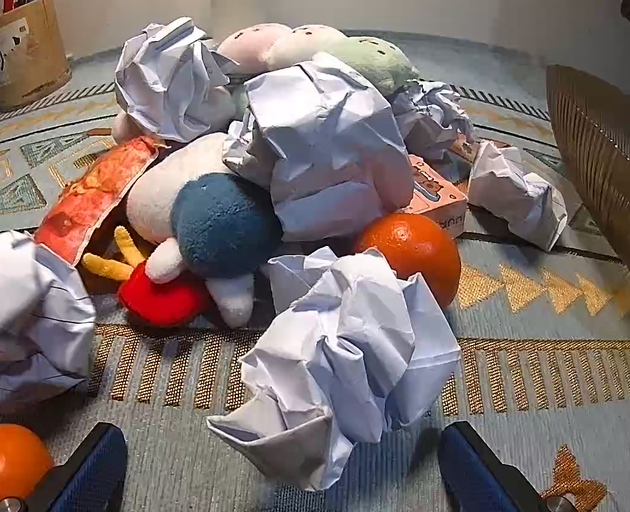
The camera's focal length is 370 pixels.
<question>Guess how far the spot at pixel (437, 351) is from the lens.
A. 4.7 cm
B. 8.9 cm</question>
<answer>B.</answer>
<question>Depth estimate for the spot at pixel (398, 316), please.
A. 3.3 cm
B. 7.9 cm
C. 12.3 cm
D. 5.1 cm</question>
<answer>B.</answer>
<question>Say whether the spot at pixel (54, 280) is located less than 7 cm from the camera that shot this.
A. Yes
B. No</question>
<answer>B.</answer>
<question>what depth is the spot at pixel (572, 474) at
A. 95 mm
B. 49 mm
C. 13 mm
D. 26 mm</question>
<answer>A.</answer>
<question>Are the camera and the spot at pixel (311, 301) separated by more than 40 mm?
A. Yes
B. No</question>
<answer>A.</answer>
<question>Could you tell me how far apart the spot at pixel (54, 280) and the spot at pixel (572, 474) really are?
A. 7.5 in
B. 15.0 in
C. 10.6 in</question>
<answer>A.</answer>
